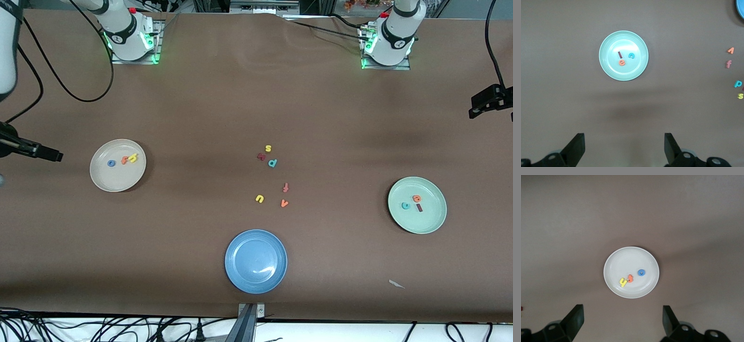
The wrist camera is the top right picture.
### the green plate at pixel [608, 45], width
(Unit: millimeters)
198 millimeters

